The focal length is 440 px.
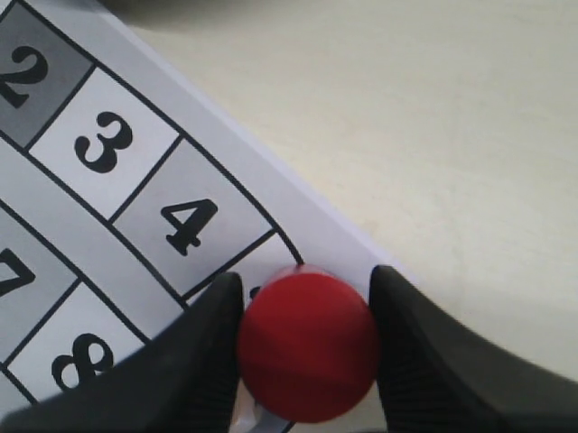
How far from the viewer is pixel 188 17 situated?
175 millimetres

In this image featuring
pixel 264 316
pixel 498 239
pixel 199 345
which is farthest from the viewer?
pixel 498 239

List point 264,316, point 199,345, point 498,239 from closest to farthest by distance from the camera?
point 199,345 → point 264,316 → point 498,239

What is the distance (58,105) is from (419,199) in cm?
14.4

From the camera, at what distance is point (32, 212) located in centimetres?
17.4

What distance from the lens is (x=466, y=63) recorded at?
0.544 ft

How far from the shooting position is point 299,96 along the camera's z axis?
0.169 meters

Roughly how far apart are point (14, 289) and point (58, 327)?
0.075 ft

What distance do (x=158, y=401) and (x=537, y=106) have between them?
0.161 metres

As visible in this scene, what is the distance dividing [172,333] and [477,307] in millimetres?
116

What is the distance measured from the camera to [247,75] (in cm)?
17.1

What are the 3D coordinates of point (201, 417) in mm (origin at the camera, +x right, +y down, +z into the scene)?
(-14, 36, 74)

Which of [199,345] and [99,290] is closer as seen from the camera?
[199,345]

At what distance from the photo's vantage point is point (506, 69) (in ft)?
0.540

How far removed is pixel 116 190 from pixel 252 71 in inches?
2.73

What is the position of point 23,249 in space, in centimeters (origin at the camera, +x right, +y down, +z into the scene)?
(-10.2, 1.9, 17.3)

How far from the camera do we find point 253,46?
0.172m

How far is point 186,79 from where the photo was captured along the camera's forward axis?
17.2 centimetres

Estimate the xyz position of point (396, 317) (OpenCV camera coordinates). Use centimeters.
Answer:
(2.2, 2.4, 9.2)

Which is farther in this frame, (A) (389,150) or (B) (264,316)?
(A) (389,150)

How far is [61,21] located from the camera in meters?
0.179

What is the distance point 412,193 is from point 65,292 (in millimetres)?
135

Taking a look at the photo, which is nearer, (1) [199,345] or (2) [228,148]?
(1) [199,345]
